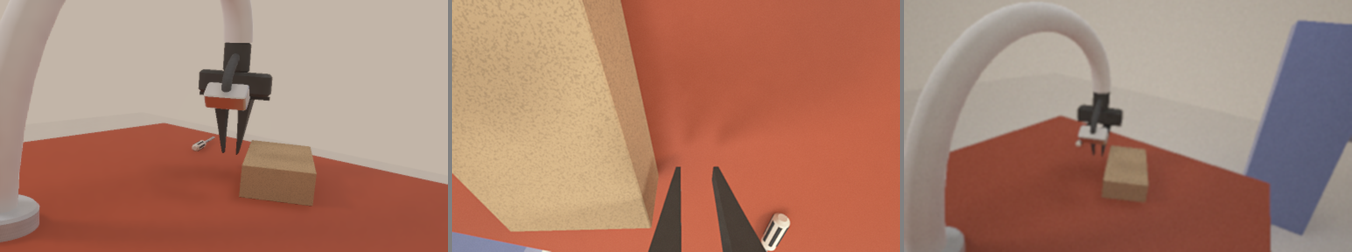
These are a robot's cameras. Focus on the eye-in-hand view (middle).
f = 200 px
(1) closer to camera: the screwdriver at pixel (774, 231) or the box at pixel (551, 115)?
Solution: The closer one is the box.
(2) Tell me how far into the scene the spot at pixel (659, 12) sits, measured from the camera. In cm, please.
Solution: The camera is 10.3 cm from the spot at pixel (659, 12).
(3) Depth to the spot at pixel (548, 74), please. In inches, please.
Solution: Approximately 3.0 in.
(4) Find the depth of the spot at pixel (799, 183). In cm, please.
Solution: Roughly 16.8 cm.
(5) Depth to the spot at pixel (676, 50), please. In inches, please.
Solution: The spot at pixel (676, 50) sits about 4.4 in away.
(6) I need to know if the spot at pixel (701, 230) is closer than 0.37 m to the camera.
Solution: Yes.
